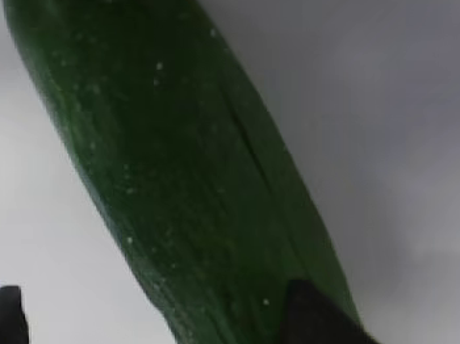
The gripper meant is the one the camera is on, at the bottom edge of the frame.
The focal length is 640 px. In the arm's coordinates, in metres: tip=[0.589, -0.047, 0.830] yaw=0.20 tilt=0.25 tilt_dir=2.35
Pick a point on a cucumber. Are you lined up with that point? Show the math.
Cucumber: at (167, 202)
Where the gripper would land: (174, 244)
Error right in the image ≈ 0.003 m
Error up in the image ≈ 0.025 m
Image right, in the arm's axes = (cos(yaw), sin(yaw)) = (cos(0.20), sin(0.20)) = (0.980, 0.199)
Image up, in the arm's axes = (-sin(yaw), cos(yaw)) = (-0.199, 0.980)
Move = error right × image right + error up × image up = 0.003 × (0.980, 0.199) + 0.025 × (-0.199, 0.980) = (-0.002, 0.025) m
Goal = tip + move = (0.589, -0.047) + (-0.002, 0.025) = (0.587, -0.022) m
Distance to move = √((-0.002)² + 0.025²) = 0.025 m
Lined up (within 0.02 m)? 0.025 ≥ 0.02, so no
